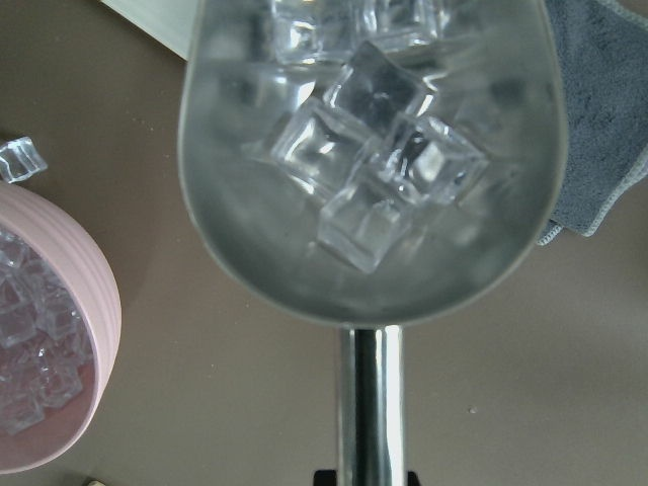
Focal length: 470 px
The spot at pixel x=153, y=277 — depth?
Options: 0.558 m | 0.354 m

0.354 m

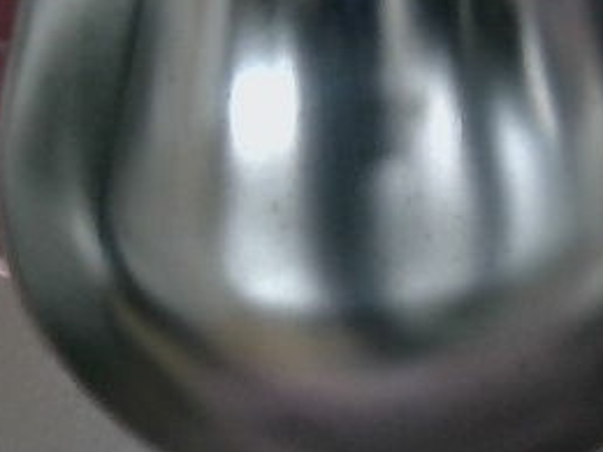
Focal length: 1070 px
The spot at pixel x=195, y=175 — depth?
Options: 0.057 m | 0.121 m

0.121 m

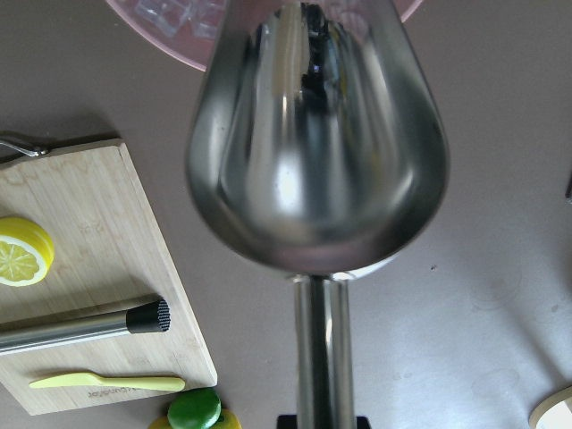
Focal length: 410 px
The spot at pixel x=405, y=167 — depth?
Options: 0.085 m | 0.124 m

0.124 m

